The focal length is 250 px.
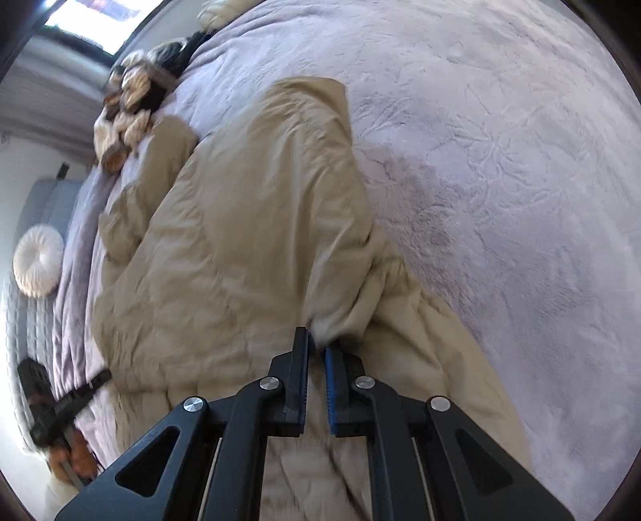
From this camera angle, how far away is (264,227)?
131 millimetres

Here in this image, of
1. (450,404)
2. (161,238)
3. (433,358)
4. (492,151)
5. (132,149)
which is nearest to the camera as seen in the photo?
(450,404)

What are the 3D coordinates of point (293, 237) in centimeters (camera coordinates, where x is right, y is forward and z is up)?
(-1.0, 11.9, 1.7)

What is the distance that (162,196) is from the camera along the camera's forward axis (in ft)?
0.786

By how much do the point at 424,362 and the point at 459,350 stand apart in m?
0.021

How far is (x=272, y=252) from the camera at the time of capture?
0.428 feet

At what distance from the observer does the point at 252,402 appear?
67mm

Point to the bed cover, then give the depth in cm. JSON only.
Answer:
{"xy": [500, 160], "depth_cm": 11.4}

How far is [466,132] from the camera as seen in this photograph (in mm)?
127

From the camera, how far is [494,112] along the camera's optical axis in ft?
0.380

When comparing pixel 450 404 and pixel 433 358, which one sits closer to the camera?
pixel 450 404

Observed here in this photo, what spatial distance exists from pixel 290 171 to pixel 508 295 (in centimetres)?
13.8

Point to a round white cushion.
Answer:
(38, 261)

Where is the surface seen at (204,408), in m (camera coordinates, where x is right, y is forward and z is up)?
(-0.034, 0.064, -0.042)

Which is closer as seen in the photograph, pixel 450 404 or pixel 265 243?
pixel 450 404

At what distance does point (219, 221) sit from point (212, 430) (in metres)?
0.124

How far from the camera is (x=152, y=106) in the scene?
0.502 meters

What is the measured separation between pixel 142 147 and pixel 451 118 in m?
0.682

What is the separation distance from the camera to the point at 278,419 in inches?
2.59
